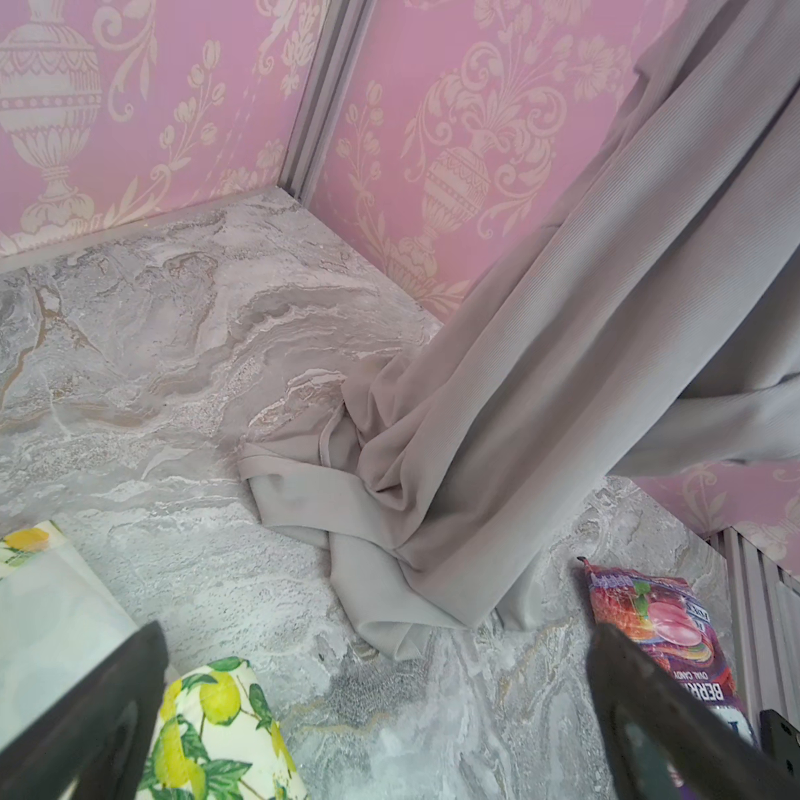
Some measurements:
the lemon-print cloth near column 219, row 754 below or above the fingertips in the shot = below
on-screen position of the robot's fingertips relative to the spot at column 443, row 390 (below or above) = below
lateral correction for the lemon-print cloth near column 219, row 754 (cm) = left: 6.6
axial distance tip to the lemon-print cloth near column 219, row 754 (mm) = 45
